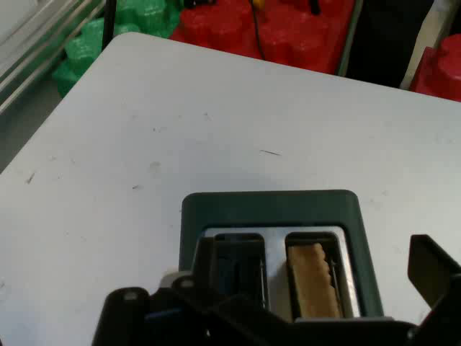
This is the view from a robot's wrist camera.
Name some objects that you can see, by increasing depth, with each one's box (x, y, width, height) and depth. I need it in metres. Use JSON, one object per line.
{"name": "bread slice", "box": [287, 243, 54, 76], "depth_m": 0.231}
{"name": "red plastic block", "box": [410, 34, 51, 68], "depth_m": 0.719}
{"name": "red plastic block", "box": [170, 0, 184, 74], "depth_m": 0.822}
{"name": "green plastic block", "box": [53, 0, 130, 97], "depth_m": 0.886}

